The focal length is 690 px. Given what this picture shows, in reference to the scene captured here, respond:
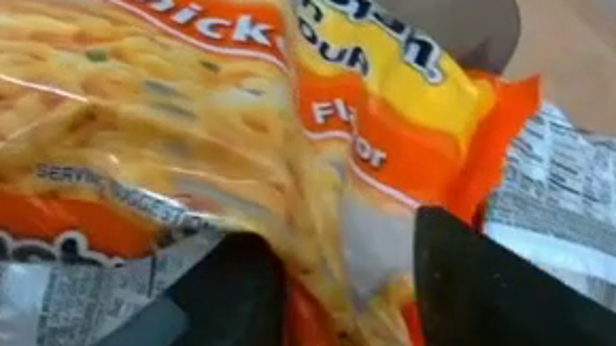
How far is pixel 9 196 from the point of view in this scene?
0.303ft

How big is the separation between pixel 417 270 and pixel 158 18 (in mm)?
56

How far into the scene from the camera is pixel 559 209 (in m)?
0.245

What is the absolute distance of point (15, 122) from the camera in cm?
9.1

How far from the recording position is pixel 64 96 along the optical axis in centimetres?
9.3

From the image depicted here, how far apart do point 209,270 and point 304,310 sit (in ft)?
0.076

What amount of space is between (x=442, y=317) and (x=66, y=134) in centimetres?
5.6

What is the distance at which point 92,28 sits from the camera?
0.102 m

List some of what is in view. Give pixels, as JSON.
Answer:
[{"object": "orange packet", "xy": [170, 88]}]

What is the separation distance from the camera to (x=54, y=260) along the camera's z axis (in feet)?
0.317

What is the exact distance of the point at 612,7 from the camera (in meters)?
0.344

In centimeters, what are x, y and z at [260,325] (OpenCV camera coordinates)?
(-0.6, 1.7, 7.9)

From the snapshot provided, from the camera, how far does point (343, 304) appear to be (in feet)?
0.333

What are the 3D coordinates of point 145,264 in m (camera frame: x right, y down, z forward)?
(-0.023, 0.013, 0.097)
